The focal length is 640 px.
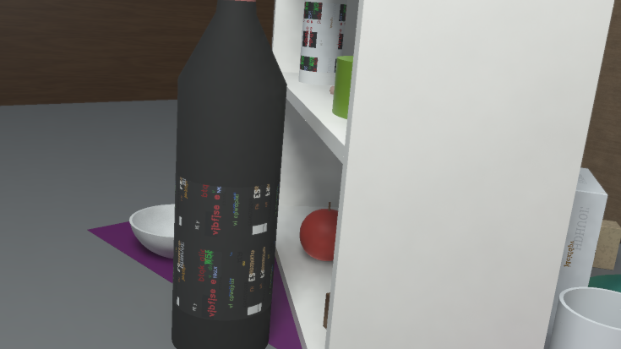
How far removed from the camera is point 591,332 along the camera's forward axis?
18.80 inches

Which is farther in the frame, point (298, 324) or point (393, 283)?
point (298, 324)

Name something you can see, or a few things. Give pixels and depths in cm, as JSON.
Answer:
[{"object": "mug", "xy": [602, 348], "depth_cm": 47.4}, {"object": "bottle", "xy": [227, 184], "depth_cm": 49.6}]

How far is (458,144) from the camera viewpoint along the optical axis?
43.7 cm

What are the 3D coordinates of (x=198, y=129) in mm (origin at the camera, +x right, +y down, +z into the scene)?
(-86, -34, 489)

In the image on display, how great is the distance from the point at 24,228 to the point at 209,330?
0.388 m

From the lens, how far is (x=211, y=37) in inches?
19.28

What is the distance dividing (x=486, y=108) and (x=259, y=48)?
0.576 ft

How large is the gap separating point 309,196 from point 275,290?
10.58 inches

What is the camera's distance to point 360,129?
1.385 ft

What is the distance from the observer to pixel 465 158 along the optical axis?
440mm

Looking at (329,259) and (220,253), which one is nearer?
(220,253)

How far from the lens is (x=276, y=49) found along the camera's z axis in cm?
86.9

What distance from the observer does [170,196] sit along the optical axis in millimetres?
970

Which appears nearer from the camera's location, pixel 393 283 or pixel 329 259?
pixel 393 283

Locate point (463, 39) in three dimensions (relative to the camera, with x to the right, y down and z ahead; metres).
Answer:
(0.098, -0.087, 0.418)

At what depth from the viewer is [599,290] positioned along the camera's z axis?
0.537 metres

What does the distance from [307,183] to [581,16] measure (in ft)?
1.786
